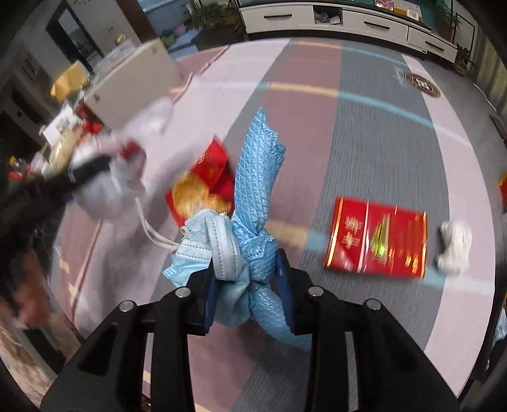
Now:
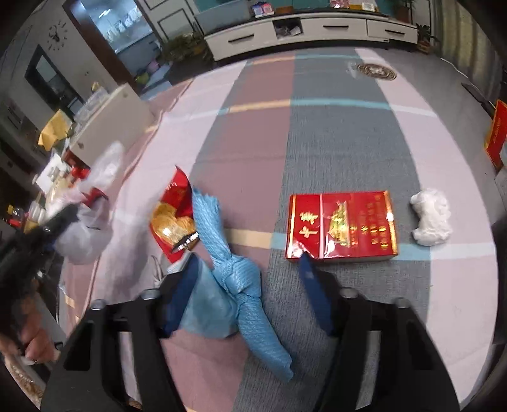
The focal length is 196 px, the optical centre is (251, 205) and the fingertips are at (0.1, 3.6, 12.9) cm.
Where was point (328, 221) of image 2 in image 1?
[370, 232]
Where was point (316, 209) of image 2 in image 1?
[360, 217]
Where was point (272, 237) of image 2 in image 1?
[307, 235]
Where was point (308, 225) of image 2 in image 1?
[352, 233]
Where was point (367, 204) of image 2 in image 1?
[407, 223]
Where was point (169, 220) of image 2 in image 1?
[194, 194]
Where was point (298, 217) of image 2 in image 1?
[343, 222]
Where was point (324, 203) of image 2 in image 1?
[369, 213]
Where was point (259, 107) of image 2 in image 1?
[303, 90]
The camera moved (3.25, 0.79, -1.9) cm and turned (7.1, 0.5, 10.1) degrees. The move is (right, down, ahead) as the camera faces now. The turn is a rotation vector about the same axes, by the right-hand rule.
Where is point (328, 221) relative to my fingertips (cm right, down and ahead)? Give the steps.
Match in image 1: (370, 232)
Lens distortion: too large to triangulate
Depth ≈ 14.3 cm
Right of the camera ≈ 5.9 cm
Down from the camera ≈ 1.2 cm
Offset = (right, down, depth) − fingertips = (5.9, 1.2, 14.3) − (0.1, 3.6, 12.9) = (5.8, -2.4, 1.4) cm
Between the fingers? no
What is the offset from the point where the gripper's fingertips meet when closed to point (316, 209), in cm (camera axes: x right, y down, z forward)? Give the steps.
Match in image 1: (360, 217)
Lens distortion: too large to triangulate
Depth ≈ 15.0 cm
Right of the camera ≈ 5.2 cm
Down from the camera ≈ 0.3 cm
Offset = (right, down, depth) − fingertips = (5.2, 0.3, 15.0) − (0.1, 3.6, 12.9) = (5.1, -3.3, 2.1) cm
Between the fingers? no
